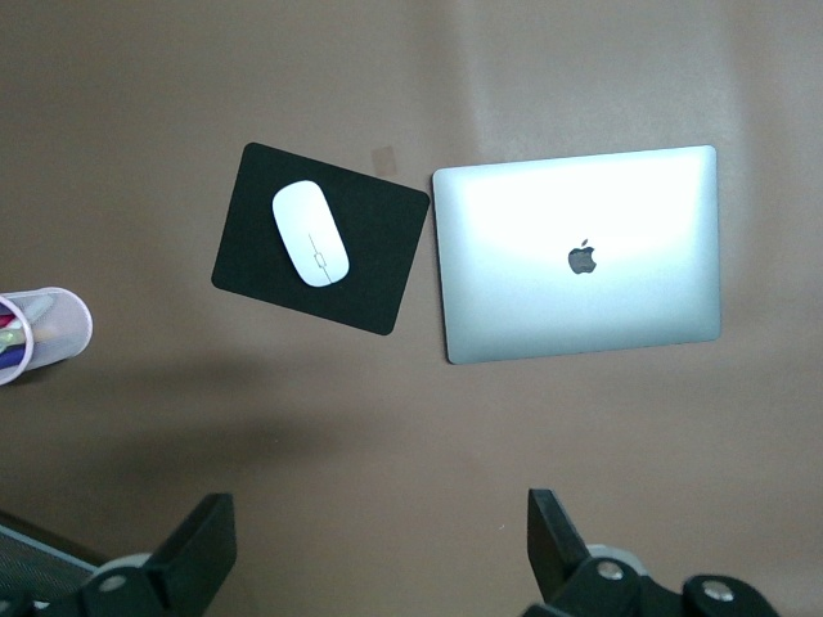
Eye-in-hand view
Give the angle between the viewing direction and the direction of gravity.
6 degrees.
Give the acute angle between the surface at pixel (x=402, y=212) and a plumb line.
89 degrees.
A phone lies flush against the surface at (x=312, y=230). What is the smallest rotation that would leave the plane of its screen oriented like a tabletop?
5 degrees.
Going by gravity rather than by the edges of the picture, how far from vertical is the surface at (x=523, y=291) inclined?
89 degrees.
